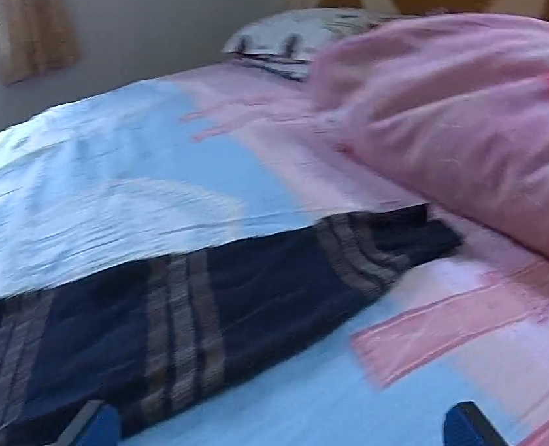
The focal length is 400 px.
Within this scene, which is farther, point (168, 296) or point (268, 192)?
point (268, 192)

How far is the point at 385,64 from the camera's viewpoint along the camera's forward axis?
1.479 feet

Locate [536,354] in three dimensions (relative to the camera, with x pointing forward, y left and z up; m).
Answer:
(0.217, -0.178, -0.081)

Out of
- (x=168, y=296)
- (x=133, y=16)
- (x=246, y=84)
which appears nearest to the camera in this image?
(x=168, y=296)

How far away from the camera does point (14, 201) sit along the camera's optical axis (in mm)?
560

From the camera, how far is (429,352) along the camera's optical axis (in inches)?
9.43

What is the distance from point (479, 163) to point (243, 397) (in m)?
0.28

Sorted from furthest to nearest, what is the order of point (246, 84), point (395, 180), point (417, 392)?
point (246, 84) > point (395, 180) > point (417, 392)

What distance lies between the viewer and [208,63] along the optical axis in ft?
6.74

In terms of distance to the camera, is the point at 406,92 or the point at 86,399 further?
the point at 406,92

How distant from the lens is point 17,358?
0.25 meters

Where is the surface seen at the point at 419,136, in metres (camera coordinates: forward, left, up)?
(0.384, -0.146, 0.092)

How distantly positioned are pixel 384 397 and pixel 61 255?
37.0 cm

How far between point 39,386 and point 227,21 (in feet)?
7.05

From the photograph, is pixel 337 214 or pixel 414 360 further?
pixel 337 214

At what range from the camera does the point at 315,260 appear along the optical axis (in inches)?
13.12

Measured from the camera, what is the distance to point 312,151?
559 mm

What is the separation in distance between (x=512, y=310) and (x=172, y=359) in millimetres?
250

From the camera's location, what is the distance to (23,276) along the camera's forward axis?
0.38 meters

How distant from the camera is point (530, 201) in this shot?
28.8 cm

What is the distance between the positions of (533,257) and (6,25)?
2127mm

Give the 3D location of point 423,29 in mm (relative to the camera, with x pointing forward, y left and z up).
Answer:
(441, -183, 252)

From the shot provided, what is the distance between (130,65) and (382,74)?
70.65 inches
